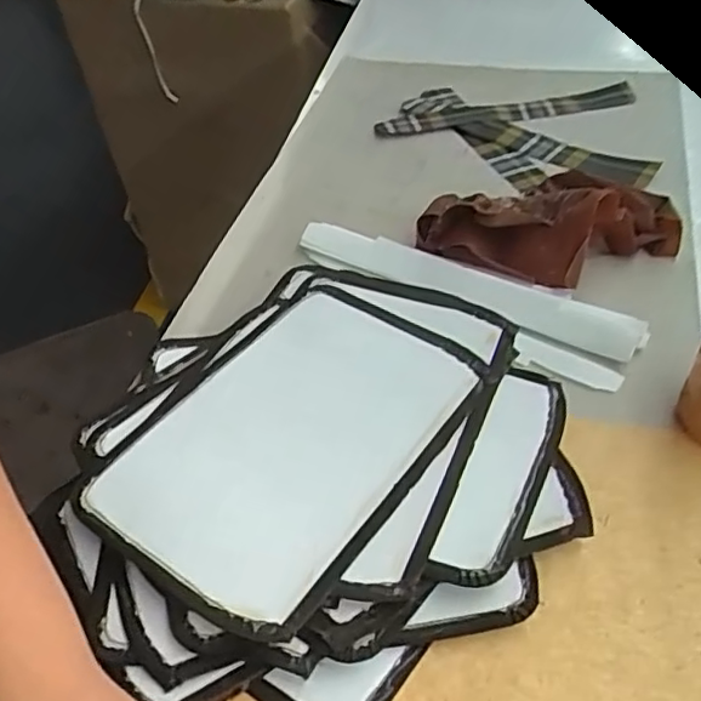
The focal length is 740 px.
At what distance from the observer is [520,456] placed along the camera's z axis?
1.338 feet

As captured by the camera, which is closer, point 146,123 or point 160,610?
point 160,610

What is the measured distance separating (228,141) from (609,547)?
93.8 cm

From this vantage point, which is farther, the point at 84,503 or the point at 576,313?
the point at 576,313

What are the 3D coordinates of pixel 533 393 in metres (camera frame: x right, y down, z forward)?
(0.108, 0.026, 0.439)

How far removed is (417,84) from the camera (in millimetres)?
727

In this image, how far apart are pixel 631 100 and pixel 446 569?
53.4 centimetres

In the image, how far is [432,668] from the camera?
13.86 inches

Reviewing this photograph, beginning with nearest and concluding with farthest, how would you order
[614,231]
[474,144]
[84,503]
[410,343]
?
1. [84,503]
2. [410,343]
3. [614,231]
4. [474,144]

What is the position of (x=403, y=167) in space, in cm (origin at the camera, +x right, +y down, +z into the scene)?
(4.7, -16.3, 66.2)

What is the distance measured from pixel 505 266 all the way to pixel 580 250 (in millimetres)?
54

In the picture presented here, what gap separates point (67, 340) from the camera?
925 mm

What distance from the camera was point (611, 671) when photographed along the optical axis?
1.139 feet

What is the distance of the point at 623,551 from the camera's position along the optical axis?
1.268 ft

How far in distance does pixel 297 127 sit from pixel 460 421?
15.85 inches

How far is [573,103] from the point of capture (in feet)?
2.274

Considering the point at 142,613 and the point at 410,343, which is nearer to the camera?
the point at 142,613

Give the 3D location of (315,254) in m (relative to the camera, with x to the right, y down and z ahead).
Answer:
(-0.027, -0.075, 0.576)

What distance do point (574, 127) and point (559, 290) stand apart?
0.269 meters

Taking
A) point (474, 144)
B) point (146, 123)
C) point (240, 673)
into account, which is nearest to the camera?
point (240, 673)

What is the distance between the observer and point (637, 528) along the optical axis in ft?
1.298

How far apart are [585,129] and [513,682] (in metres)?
0.549

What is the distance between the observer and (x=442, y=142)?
0.688 meters
